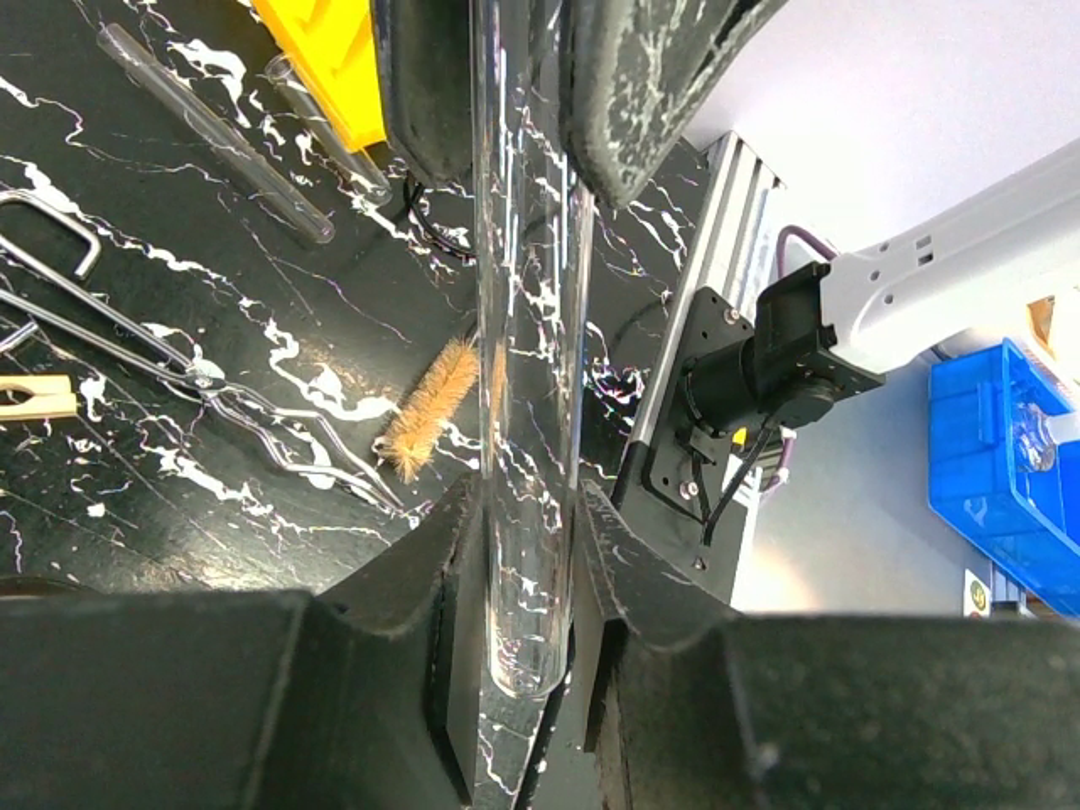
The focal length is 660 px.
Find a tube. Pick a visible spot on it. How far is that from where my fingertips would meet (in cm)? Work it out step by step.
Where the fingertips would meet: at (534, 496), depth ≈ 14.9 cm
Tube: at (534, 206), depth ≈ 9.2 cm
Ahead = object depth − fingertip depth = 9.2 − 14.9 = -5.7 cm
Right of the fingertips ≈ 0.1 cm
Down from the fingertips ≈ -4.8 cm
Distance = √(ahead² + right² + down²) = √((-5.7)² + 0.1² + (-4.8)²) = 7.5 cm
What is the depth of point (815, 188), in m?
0.704
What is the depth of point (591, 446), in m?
0.458
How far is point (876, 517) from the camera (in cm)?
62.9
